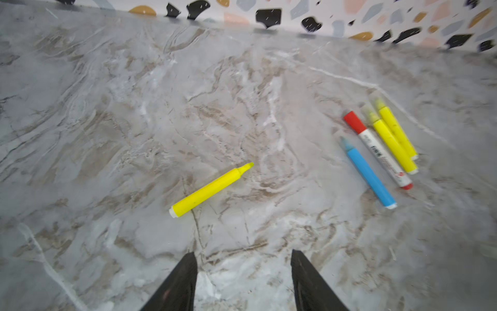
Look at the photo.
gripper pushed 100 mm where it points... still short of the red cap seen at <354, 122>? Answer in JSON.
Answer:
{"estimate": true}
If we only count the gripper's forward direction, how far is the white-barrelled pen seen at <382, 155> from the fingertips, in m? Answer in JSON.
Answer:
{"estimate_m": 0.193}
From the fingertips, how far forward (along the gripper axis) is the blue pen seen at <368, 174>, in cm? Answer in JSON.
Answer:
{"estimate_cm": 17.0}
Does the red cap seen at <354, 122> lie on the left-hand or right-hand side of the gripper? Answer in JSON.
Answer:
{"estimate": "right"}
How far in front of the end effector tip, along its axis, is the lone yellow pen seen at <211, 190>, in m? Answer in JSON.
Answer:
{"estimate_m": 0.128}
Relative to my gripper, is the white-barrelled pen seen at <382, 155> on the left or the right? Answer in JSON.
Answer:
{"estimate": "right"}
